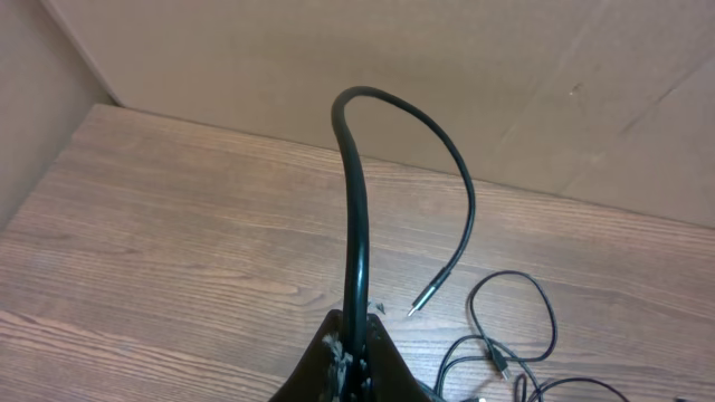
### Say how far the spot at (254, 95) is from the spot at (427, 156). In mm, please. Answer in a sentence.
The distance is about 305 mm.

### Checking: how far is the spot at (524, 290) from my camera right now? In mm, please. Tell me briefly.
Roughly 563 mm from the viewpoint.

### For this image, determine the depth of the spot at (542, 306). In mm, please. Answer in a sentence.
I'd say 553 mm.

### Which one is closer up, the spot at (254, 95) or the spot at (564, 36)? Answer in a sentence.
The closer one is the spot at (564, 36).

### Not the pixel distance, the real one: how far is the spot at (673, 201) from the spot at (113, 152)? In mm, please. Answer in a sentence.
My estimate is 961 mm.

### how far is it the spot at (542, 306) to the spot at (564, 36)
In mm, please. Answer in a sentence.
It's about 382 mm.

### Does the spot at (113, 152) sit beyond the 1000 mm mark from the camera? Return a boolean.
False

